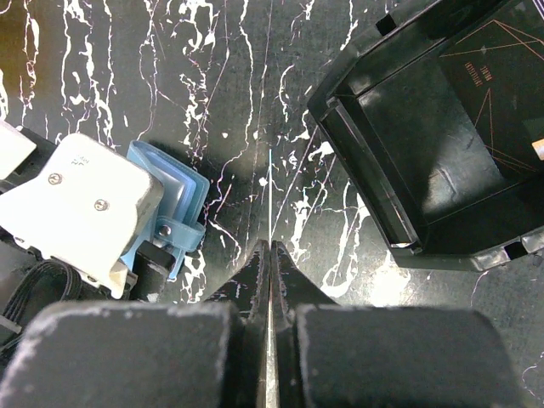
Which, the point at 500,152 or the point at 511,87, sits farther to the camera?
the point at 500,152

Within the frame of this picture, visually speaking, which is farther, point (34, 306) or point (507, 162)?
point (507, 162)

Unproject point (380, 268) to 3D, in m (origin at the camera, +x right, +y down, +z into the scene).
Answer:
(0.077, 0.044, 0.243)

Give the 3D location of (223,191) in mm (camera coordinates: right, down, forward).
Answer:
(-43, -13, 278)

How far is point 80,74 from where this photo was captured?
0.308 meters

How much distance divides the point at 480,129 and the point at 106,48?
30.4 cm

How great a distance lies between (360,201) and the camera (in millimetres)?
239

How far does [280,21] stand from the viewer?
0.235 m

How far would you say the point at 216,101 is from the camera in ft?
0.867

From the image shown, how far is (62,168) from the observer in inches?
5.54

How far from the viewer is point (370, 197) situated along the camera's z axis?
7.98 inches

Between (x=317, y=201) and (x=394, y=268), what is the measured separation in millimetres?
73

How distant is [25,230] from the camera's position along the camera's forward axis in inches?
5.68

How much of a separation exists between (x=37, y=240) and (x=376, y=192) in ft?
0.571

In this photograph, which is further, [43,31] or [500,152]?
[43,31]

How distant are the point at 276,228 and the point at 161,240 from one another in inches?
3.68

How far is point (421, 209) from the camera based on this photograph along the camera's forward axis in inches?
8.82

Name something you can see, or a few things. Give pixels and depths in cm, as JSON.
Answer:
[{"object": "credit card", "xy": [270, 200], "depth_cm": 26.4}]
